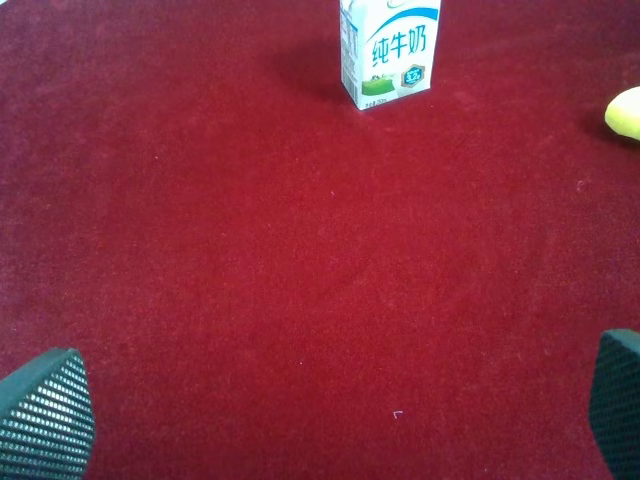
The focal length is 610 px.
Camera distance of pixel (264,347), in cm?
Maybe 38.2 cm.
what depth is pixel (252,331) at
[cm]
Roughly 38.8 cm.
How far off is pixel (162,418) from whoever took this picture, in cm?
The depth is 36.0 cm.
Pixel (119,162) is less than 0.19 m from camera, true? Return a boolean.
false
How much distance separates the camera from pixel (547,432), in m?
The camera is 0.347 m from pixel (547,432).
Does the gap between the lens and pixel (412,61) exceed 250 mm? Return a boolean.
true
